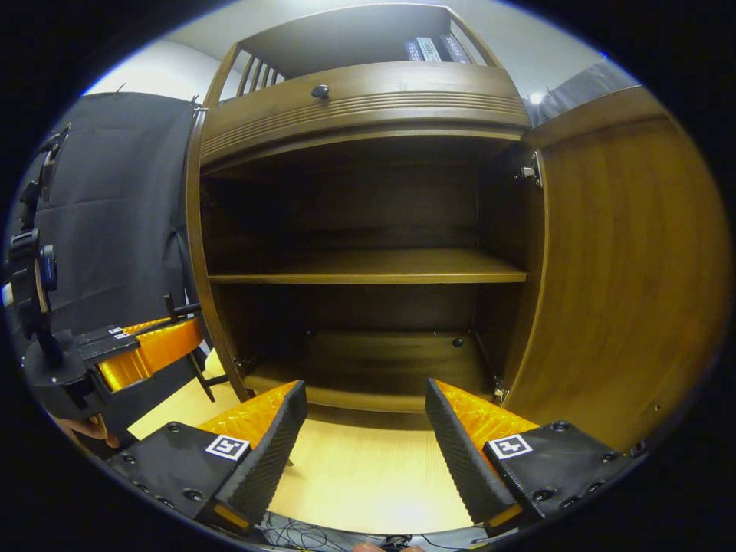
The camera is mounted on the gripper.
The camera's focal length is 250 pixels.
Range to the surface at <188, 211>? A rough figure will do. About 23 centimeters
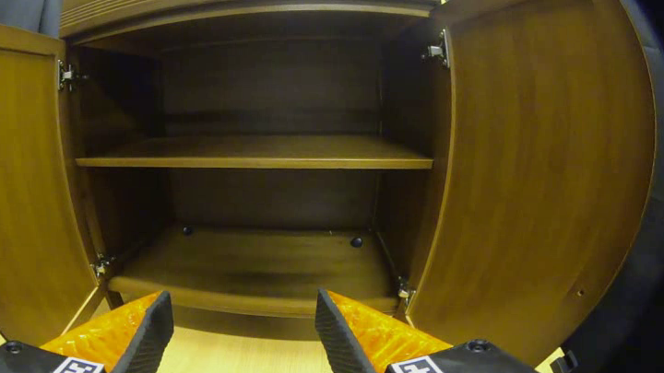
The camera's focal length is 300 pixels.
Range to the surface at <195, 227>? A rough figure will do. About 72 centimeters
